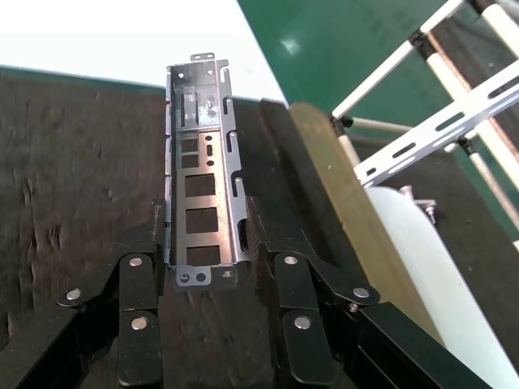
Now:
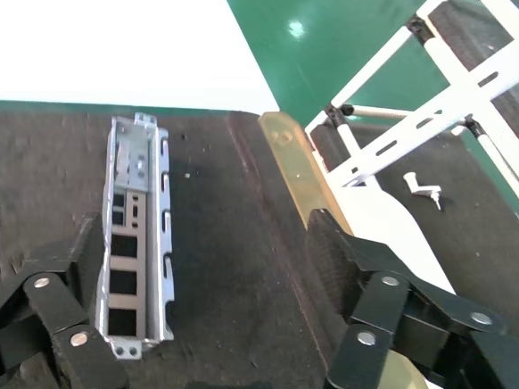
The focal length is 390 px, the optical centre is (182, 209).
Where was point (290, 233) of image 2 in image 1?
[324, 224]
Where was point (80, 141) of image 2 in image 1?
[115, 117]
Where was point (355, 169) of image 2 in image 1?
[372, 171]
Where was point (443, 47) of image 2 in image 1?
[445, 62]
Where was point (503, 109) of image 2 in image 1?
[504, 124]
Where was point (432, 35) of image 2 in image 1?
[434, 50]
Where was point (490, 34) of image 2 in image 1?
[489, 52]
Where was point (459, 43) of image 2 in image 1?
[462, 58]
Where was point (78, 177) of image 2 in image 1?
[113, 153]
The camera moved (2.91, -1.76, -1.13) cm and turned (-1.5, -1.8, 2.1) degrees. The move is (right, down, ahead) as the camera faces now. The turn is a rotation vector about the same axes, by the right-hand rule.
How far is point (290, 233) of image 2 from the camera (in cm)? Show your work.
Same point in image 1: (324, 224)
Lens distortion: small
With the camera's turn undone = (324, 224) rotated by (1.5, 1.8, -2.1) degrees = (338, 208)
Shift in x = 338 - 290 = 48 px
Pixels from centre = 338 - 182 = 156 px
Depth = (focal length * move right - pixels from centre * move ahead) / shift = (390 * 2.91 - 156 * (-1.13)) / 48 = (1134.9 - (-176.28)) / 48 = 1311.18 / 48 = 27.3 cm
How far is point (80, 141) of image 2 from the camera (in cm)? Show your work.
Same point in image 1: (115, 117)
Lens distortion: small
With the camera's turn undone = (115, 117) rotated by (1.5, 1.8, -2.1) degrees = (124, 109)
Shift in x = 124 - 80 = 44 px
Pixels from centre = 124 - 182 = -58 px
Depth = (focal length * move right - pixels from centre * move ahead) / shift = (390 * 2.91 - (-58) * (-1.13)) / 44 = (1134.9 - 65.54) / 44 = 1069.36 / 44 = 24.3 cm
